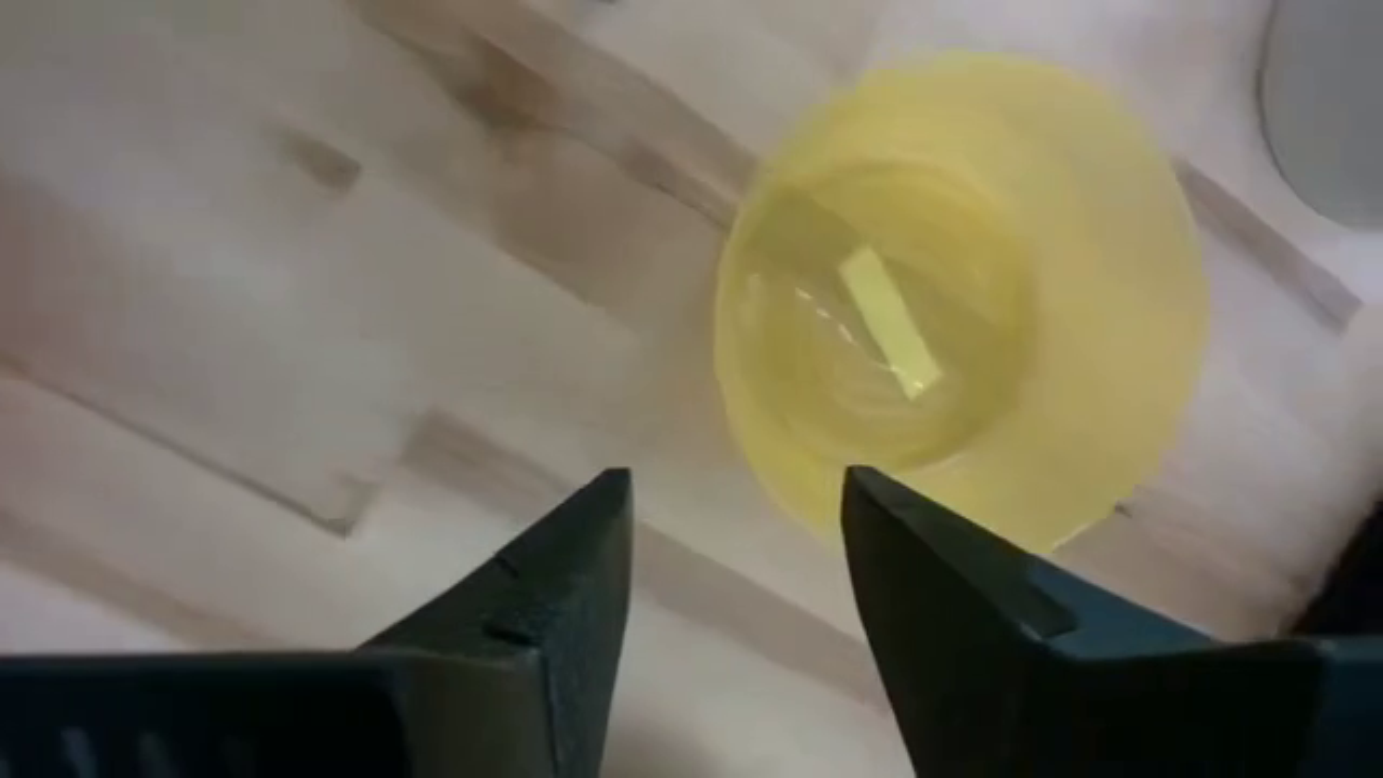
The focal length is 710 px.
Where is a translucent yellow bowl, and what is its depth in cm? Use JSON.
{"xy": [964, 292], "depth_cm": 19.6}
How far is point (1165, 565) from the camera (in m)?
0.21
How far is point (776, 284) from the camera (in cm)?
19.1
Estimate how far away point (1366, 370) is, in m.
0.21
